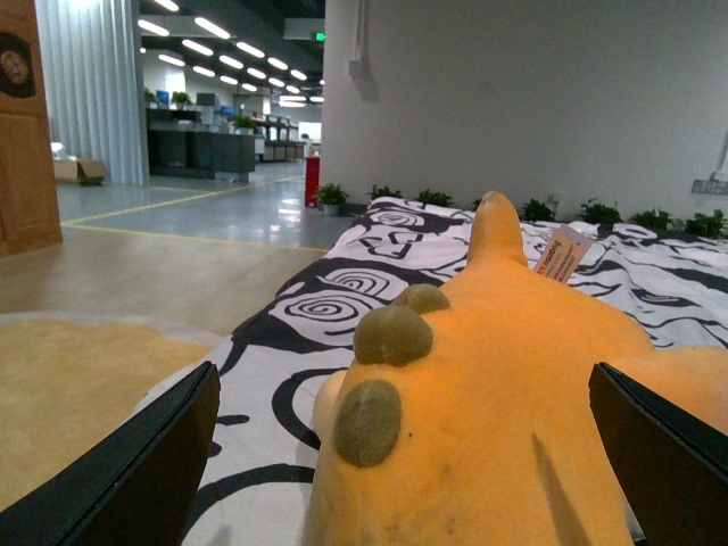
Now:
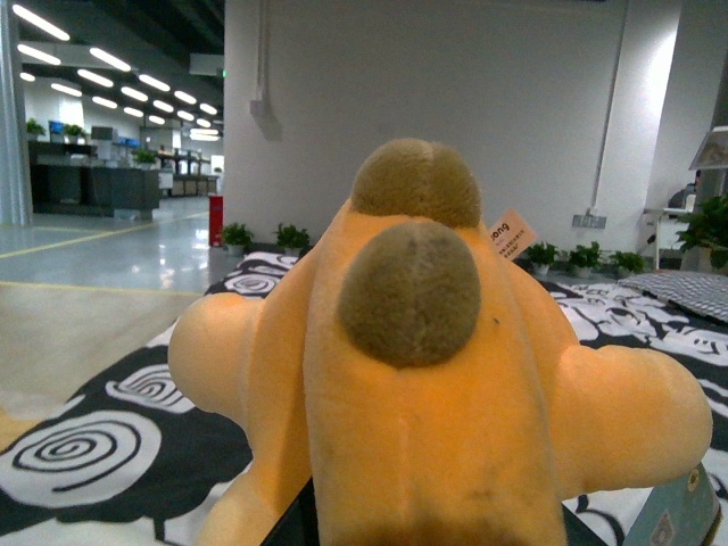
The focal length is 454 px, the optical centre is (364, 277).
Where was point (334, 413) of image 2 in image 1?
moved
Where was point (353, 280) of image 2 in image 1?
moved
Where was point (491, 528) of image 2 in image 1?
out of view
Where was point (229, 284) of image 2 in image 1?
[375, 215]
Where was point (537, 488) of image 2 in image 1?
on the gripper
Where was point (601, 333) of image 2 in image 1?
out of view
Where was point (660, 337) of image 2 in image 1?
out of view
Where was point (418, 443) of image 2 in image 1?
moved
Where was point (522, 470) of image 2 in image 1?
on the gripper
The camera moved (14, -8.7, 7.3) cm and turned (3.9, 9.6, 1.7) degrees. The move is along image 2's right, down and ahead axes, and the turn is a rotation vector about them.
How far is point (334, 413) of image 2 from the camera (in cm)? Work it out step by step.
Same point in image 1: it moved, so can't triangulate
Depth by eye ≈ 6.9 cm
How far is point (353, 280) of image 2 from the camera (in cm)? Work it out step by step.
Same point in image 1: it moved, so can't triangulate
Depth by eye ≈ 7.1 cm
